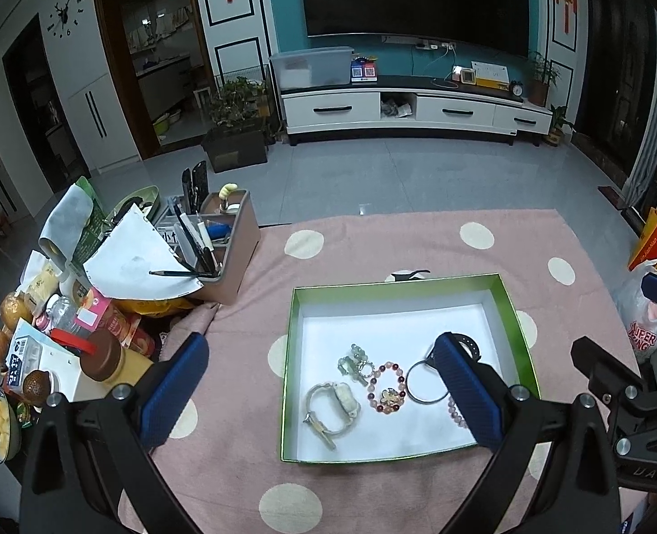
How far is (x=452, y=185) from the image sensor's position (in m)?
1.338

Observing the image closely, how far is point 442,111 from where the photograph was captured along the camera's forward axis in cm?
150.1

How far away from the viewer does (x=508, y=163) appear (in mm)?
1478

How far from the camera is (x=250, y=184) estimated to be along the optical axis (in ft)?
4.826

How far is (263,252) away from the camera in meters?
0.485

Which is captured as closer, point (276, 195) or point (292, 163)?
point (276, 195)

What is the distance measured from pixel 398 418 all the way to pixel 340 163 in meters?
1.468

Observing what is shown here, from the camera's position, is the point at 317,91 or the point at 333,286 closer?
the point at 333,286

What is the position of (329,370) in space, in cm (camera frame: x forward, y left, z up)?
(33.9, -0.2, -13.2)

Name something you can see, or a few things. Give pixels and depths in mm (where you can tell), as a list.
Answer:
- green-rimmed tray [295, 330]
- tabletop [365, 249]: 471 mm
- green bead bracelet [356, 359]
- pale wristwatch [332, 405]: 308 mm

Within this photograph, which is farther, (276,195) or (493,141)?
(493,141)

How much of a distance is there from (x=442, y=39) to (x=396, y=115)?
704 mm

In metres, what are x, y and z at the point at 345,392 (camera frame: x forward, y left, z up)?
(0.280, -0.019, -0.136)

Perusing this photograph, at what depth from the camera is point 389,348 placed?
35.0cm

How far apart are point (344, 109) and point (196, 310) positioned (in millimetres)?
1569

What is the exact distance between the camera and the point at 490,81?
58.07 inches

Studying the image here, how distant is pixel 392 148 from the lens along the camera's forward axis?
161.2 centimetres

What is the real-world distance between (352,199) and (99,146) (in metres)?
2.524
